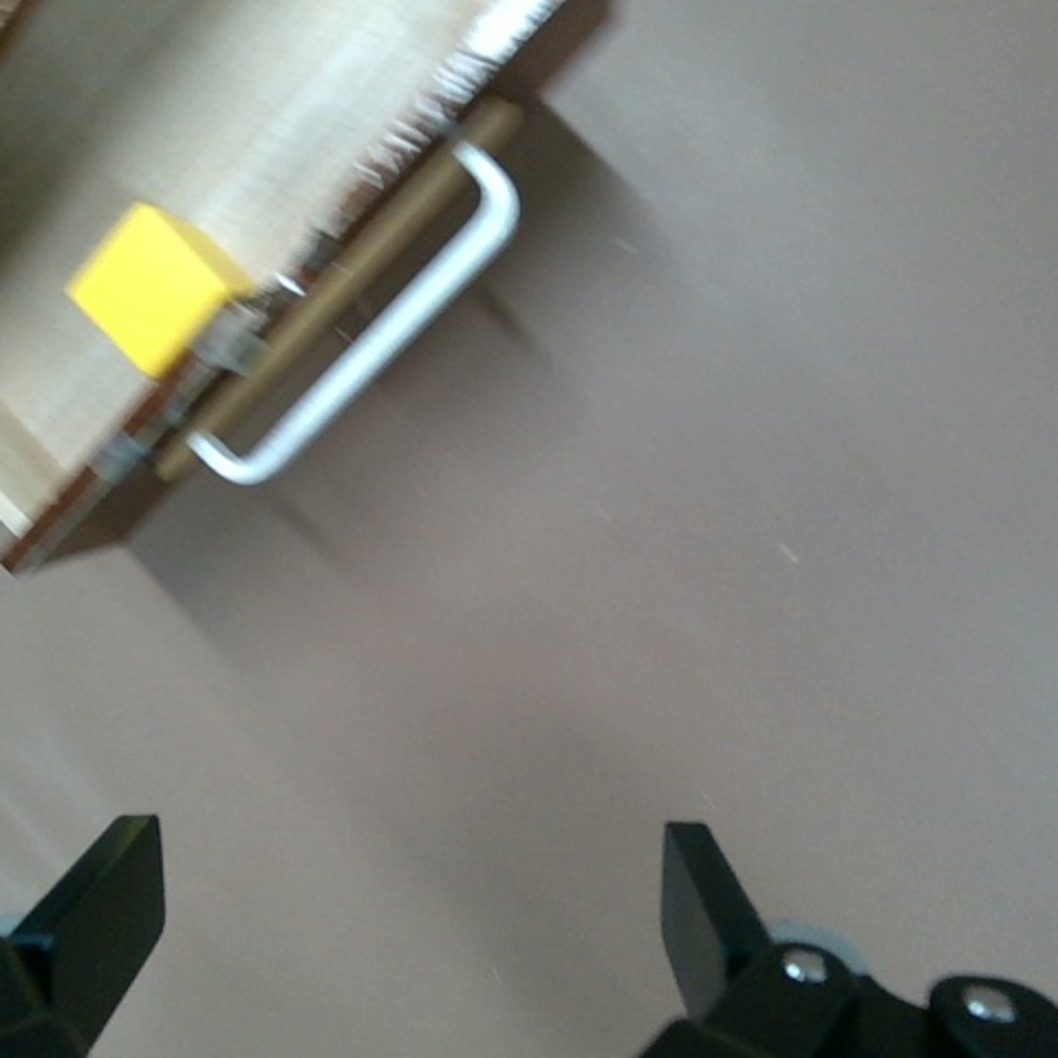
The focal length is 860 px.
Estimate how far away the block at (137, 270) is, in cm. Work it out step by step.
Physical size ~ 5.3 cm
Opposite edges: (104, 238), (199, 328)
Apparent size = sqrt((199 - 104)**2 + (328 - 238)**2) = 131 px
Distance from the camera = focal length * physical size / apparent size = 860 * 5.3 / 131 = 34.8 cm
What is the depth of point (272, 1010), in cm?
55.0
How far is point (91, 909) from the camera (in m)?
0.122
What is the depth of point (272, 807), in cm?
53.4
